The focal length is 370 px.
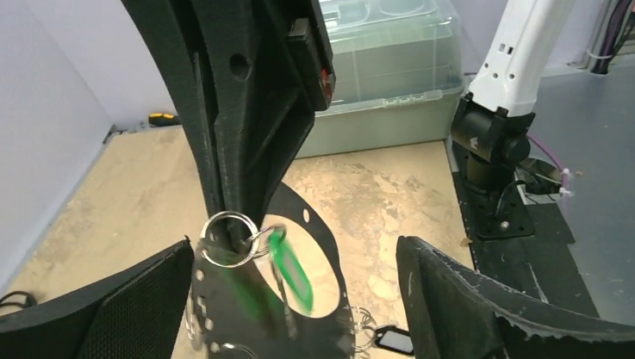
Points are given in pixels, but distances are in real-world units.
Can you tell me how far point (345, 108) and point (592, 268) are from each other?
14.84 inches

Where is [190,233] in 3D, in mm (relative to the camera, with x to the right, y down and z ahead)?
(-203, 87, 594)

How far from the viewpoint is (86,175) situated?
2.517 ft

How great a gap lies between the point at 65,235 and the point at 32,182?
5.17 inches

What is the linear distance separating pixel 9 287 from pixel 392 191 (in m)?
0.63

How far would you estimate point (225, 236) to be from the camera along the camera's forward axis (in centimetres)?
15.6

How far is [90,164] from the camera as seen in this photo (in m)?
0.81

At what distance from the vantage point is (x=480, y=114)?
1.435 feet

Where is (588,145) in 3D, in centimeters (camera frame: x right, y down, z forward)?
(41.2, -5.1, 55.5)

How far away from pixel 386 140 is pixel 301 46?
19.04 inches

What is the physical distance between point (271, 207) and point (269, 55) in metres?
0.08

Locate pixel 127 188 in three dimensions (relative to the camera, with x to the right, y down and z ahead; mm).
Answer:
(-362, 17, 706)

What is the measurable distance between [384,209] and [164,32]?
456mm

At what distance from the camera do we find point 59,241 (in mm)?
638

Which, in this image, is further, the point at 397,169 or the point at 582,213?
the point at 397,169

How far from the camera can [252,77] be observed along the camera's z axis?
0.466ft

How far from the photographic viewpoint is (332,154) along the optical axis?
0.66m

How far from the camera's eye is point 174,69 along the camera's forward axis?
0.475ft

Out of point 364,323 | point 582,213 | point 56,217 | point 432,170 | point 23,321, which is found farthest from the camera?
point 56,217

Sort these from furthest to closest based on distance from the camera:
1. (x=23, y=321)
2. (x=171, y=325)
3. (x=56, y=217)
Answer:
(x=56, y=217)
(x=171, y=325)
(x=23, y=321)

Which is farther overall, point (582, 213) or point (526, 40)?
point (582, 213)

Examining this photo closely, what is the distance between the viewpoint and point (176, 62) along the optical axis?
14.3 cm

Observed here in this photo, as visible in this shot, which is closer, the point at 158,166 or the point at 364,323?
the point at 364,323
